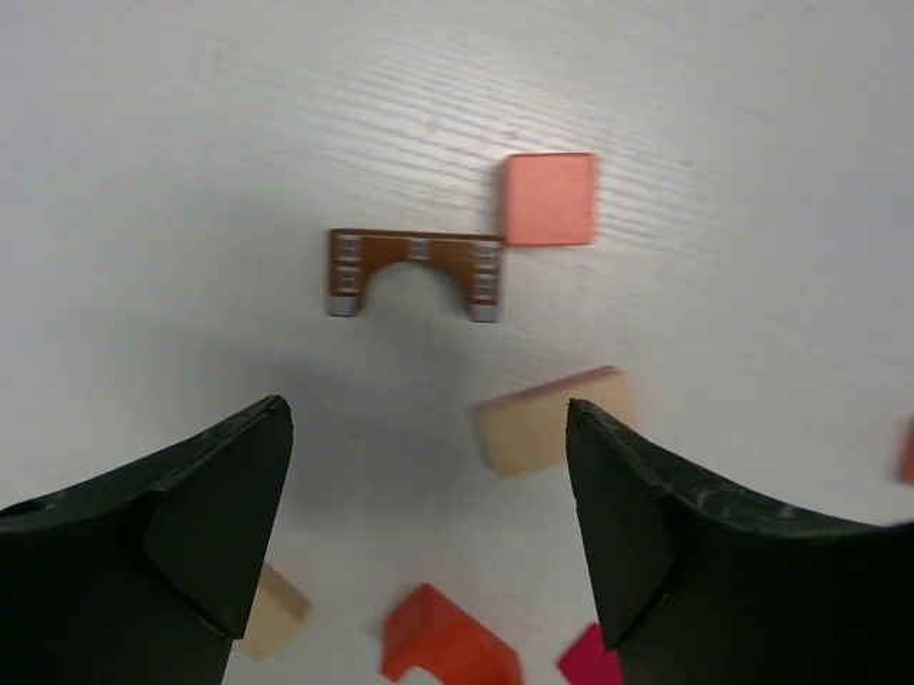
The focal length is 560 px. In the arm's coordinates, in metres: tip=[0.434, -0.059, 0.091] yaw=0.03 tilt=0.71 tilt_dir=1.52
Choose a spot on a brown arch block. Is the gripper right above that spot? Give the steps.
Brown arch block: pixel (360, 253)
Spot straight below the gripper: (420, 354)
Error right in the picture ≈ -0.021 m
Error up in the picture ≈ 0.041 m
Picture right, in the arm's axes = (cos(yaw), sin(yaw)) = (cos(0.03), sin(0.03)) = (1.000, 0.030)
Picture up, in the arm's axes = (-sin(yaw), cos(yaw)) = (-0.030, 1.000)
Move = error right × picture right + error up × picture up = -0.021 × (1.000, 0.030) + 0.041 × (-0.030, 1.000) = (-0.022, 0.040) m
Target = tip + move = (0.434, -0.059) + (-0.022, 0.040) = (0.412, -0.019) m
Distance to move = √((-0.022)² + 0.040²) = 0.046 m
Lined up (within 0.02 m)? 0.046 ≥ 0.02, so no
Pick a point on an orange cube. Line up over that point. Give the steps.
Orange cube: pixel (550, 189)
Spot straight below the gripper: (420, 354)
Error right in the picture ≈ 0.043 m
Error up in the picture ≈ 0.062 m
Picture right, in the arm's axes = (cos(yaw), sin(yaw)) = (cos(0.03), sin(0.03)) = (1.000, 0.030)
Picture up, in the arm's axes = (-sin(yaw), cos(yaw)) = (-0.030, 1.000)
Move = error right × picture right + error up × picture up = 0.043 × (1.000, 0.030) + 0.062 × (-0.030, 1.000) = (0.041, 0.063) m
Target = tip + move = (0.434, -0.059) + (0.041, 0.063) = (0.475, 0.004) m
Distance to move = √(0.041² + 0.063²) = 0.075 m
Lined up already (within 0.02 m)? 0.075 ≥ 0.02, so no
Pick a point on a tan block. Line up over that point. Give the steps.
Tan block: pixel (280, 607)
Spot straight below the gripper: (420, 354)
Error right in the picture ≈ -0.060 m
Error up in the picture ≈ -0.107 m
Picture right, in the arm's axes = (cos(yaw), sin(yaw)) = (cos(0.03), sin(0.03)) = (1.000, 0.030)
Picture up, in the arm's axes = (-sin(yaw), cos(yaw)) = (-0.030, 1.000)
Move = error right × picture right + error up × picture up = -0.060 × (1.000, 0.030) + (-0.107) × (-0.030, 1.000) = (-0.057, -0.109) m
Target = tip + move = (0.434, -0.059) + (-0.057, -0.109) = (0.377, -0.168) m
Distance to move = √((-0.057)² + (-0.109)²) = 0.123 m
Lined up already (within 0.02 m)? 0.123 ≥ 0.02, so no
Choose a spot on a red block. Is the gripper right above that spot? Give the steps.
Red block: pixel (586, 652)
Spot straight below the gripper: (420, 354)
Error right in the picture ≈ 0.075 m
Error up in the picture ≈ -0.139 m
Picture right, in the arm's axes = (cos(yaw), sin(yaw)) = (cos(0.03), sin(0.03)) = (1.000, 0.030)
Picture up, in the arm's axes = (-sin(yaw), cos(yaw)) = (-0.030, 1.000)
Move = error right × picture right + error up × picture up = 0.075 × (1.000, 0.030) + (-0.139) × (-0.030, 1.000) = (0.079, -0.137) m
Target = tip + move = (0.434, -0.059) + (0.079, -0.137) = (0.513, -0.196) m
Distance to move = √(0.079² + (-0.137)²) = 0.158 m
Lined up (within 0.02 m)? 0.158 ≥ 0.02, so no
